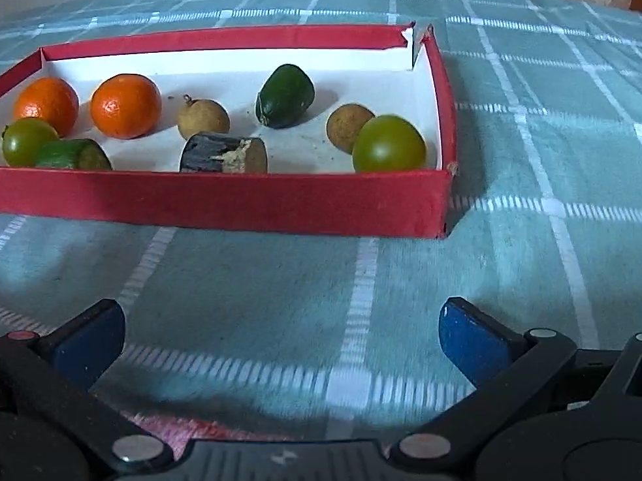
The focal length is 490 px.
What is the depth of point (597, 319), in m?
0.151
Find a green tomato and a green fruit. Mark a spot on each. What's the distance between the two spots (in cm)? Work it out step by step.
Green tomato: pixel (390, 143), depth ≈ 20.6 cm
Green fruit: pixel (288, 93), depth ≈ 27.2 cm
Difference across the image ≈ 5.5 cm
Depth difference = 27.2 − 20.6 = 6.6 cm
Total distance = √(difference across the image² + depth difference²) = √(5.5² + 6.6²) = 8.6 cm
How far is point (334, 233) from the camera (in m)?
0.200
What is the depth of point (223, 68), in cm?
35.6
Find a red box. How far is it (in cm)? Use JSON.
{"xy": [311, 190], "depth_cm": 18.5}
